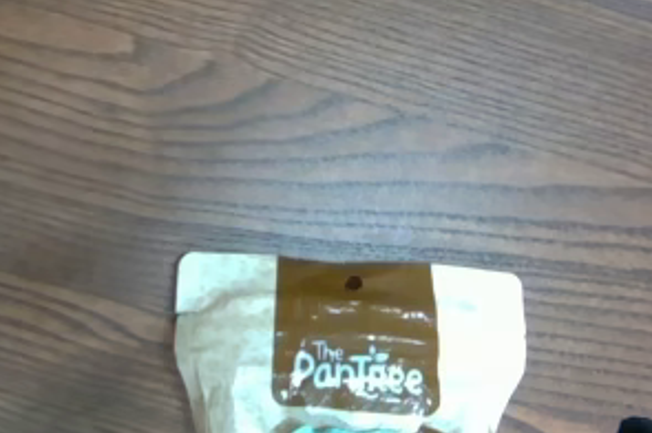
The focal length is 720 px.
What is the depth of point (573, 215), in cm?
34.6
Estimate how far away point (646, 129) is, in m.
0.353
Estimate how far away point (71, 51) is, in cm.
34.1
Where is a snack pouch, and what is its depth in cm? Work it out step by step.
Position in the image: (350, 363)
Endpoints: (197, 425), (496, 425)
Size in the image = 496 - 197 = 299 px
Actual size ≈ 12.7 cm
Distance = focal length * actual size / size in the image = 720 * 12.7 / 299 = 30.6 cm
